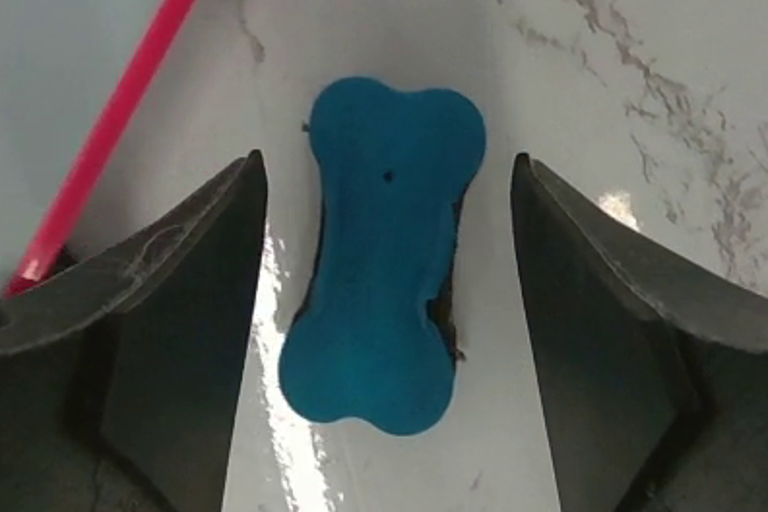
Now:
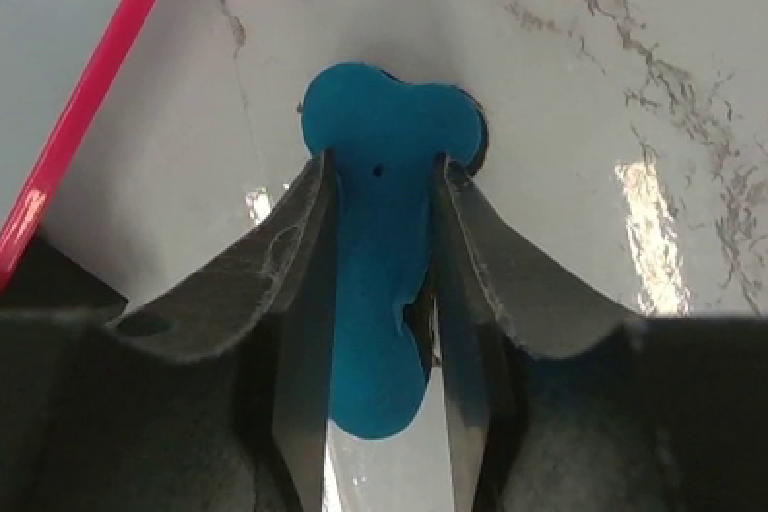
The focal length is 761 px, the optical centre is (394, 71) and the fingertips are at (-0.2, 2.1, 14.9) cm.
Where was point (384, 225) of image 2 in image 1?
[402, 228]
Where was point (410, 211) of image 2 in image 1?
[425, 213]
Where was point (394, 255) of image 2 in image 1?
[413, 254]
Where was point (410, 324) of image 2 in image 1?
[434, 320]
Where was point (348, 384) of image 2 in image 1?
[369, 379]
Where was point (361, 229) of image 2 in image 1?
[377, 231]
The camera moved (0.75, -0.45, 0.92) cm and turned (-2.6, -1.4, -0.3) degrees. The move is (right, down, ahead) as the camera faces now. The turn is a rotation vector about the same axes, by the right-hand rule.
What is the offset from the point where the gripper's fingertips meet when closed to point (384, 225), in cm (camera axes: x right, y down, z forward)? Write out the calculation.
Match in image 1: (402, 228)
Lens distortion: small
Corrected for the turn = (402, 228) rotated by (2.6, 1.4, 0.3) degrees = (420, 192)
Disparity in x = 420 − 384 = 36 px
Pixels from centre = 420 − 394 = 26 px
Depth = (focal length × move right − pixels from centre × move ahead) / disparity = (761 × 0.75 − 26 × 0.92) / 36 = (570.75 − 23.92) / 36 = 546.83 / 36 = 15.2 cm
Right of the camera = (x − centre x) × depth / focal length = (384 − 394) × 15.2 / 761 = -0.2 cm
Down from the camera = (y − centre y) × depth / focal length = (225 − 71) × 15.2 / 761 = 3.1 cm
Offset = (right, down, depth) − fingertips = (-0.2, 3.1, 15.2) − (-0.2, 2.1, 14.9) = (0.0, 1.0, 0.3) cm
Would closing now pinch that exact spot? yes
